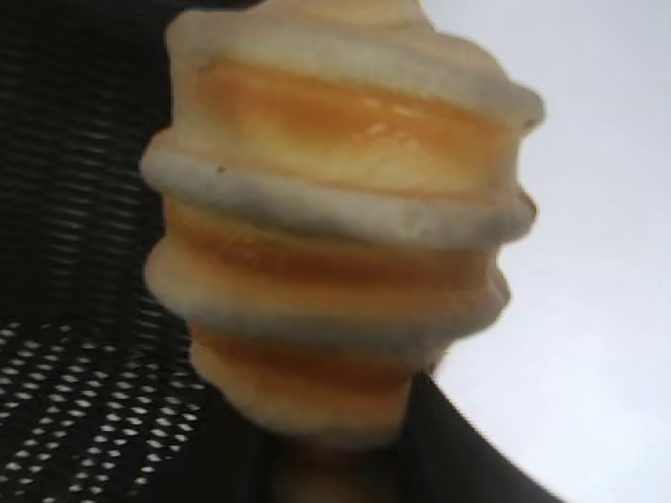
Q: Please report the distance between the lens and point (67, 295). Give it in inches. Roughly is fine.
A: 12in
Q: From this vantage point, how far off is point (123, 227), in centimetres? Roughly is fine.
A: 30cm
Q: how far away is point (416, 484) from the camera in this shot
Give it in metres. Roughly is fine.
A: 0.09m
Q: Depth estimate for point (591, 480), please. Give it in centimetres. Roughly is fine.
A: 31cm
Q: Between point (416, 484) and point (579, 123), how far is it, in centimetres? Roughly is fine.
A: 24cm
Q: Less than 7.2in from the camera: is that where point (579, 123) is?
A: Nope
